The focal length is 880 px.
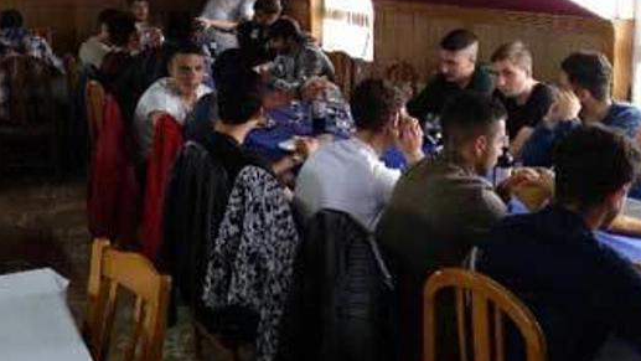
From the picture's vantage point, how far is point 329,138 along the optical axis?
366cm

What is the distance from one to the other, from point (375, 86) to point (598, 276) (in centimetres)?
116

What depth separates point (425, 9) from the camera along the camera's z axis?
5656 millimetres

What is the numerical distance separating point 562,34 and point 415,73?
1.08 metres

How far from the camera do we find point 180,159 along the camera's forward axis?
9.67 feet

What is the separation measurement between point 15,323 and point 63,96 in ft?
13.6

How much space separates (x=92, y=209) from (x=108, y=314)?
235 centimetres

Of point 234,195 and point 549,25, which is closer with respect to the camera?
point 234,195

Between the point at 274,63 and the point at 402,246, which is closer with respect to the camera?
the point at 402,246

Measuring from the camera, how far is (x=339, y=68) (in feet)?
19.5

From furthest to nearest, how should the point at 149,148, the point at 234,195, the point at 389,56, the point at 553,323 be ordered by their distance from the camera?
the point at 389,56
the point at 149,148
the point at 234,195
the point at 553,323

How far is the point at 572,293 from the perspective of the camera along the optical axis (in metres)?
1.67

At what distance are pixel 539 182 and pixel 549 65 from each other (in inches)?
85.8

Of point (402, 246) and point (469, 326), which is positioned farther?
point (402, 246)

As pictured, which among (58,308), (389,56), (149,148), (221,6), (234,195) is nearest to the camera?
(58,308)

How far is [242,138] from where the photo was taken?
9.68 ft

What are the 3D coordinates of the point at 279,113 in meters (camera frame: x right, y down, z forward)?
(-0.19, -0.32, 4.17)

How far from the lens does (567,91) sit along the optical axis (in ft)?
10.5

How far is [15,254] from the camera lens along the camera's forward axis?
4.41 m

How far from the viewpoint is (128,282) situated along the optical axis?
181 cm

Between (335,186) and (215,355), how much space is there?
1.06 metres

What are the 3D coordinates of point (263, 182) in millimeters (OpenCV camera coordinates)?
(-155, 6, 2452)

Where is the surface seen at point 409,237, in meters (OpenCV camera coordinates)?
(0.23, 0.14, 2.23)
